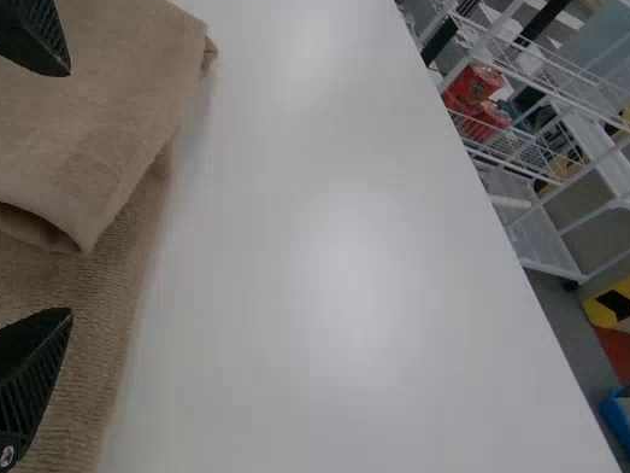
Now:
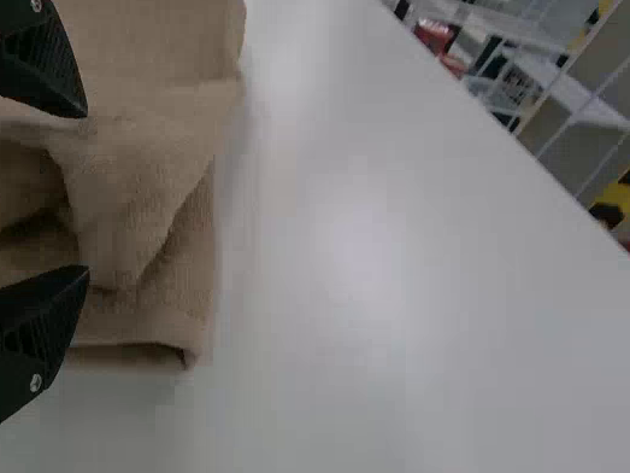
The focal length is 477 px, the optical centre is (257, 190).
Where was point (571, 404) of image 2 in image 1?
out of view
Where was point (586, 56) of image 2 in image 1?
out of view
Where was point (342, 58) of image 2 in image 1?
[369, 239]
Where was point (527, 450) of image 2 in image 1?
out of view
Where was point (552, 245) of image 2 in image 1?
out of view
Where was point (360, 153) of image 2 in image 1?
out of view
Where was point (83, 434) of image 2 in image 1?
out of view
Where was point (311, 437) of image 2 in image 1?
out of view
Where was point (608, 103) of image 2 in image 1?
out of view
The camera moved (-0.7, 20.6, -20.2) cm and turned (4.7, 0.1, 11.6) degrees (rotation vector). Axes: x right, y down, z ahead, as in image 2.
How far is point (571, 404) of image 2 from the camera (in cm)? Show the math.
In image 1: out of view, so can't triangulate
Depth by eye ≈ 26.2 cm
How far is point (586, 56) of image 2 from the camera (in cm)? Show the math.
In image 1: out of view, so can't triangulate
Depth by eye ≈ 209.9 cm
